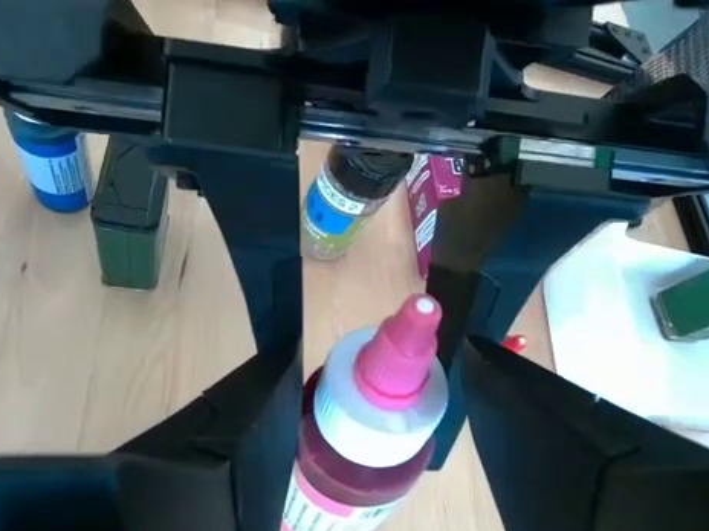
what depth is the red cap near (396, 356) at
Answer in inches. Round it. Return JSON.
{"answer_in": 4}
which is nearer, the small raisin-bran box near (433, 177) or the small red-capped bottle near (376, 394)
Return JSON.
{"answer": "small red-capped bottle"}
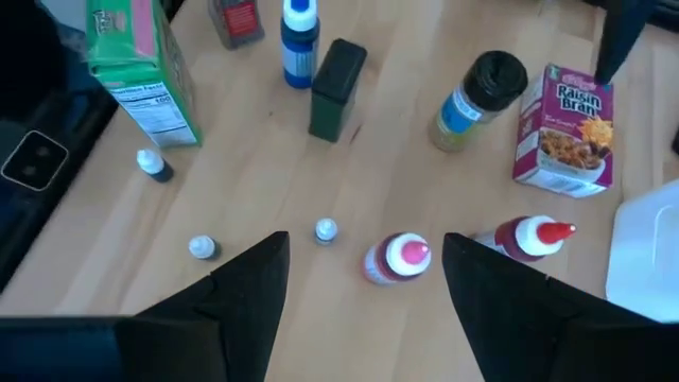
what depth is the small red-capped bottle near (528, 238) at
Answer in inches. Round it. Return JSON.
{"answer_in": 10}
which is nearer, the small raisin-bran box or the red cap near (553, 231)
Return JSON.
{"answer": "red cap"}
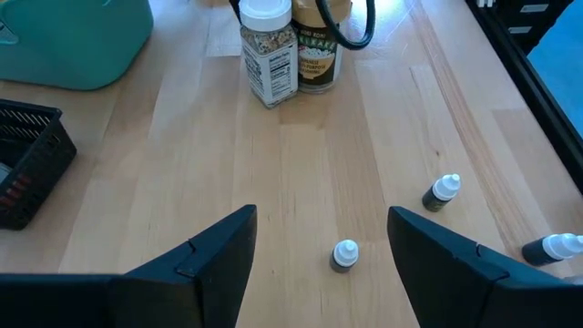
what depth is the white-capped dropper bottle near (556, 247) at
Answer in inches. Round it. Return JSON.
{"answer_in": 9}
